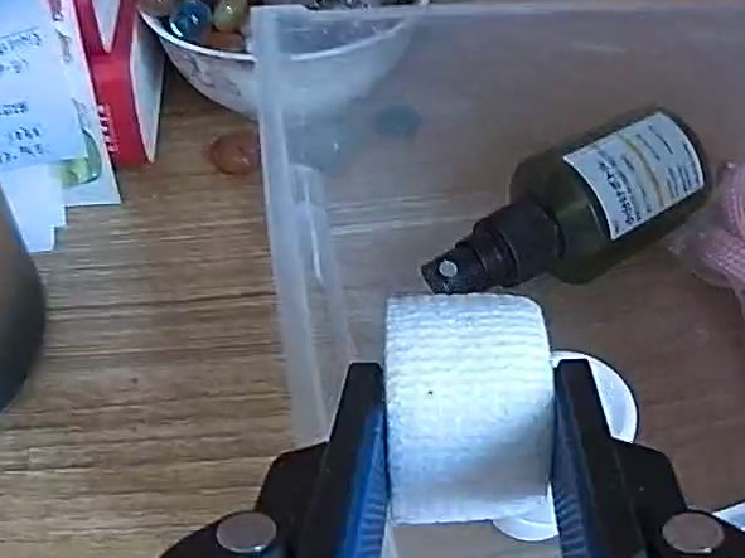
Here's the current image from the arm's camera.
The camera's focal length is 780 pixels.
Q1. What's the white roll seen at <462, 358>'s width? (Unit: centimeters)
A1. about 2.4 centimeters

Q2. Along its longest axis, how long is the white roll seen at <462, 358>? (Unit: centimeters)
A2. about 3.6 centimeters

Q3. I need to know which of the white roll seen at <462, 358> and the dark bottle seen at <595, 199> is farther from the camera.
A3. the dark bottle

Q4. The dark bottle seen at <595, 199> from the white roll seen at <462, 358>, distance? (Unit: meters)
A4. about 0.109 meters

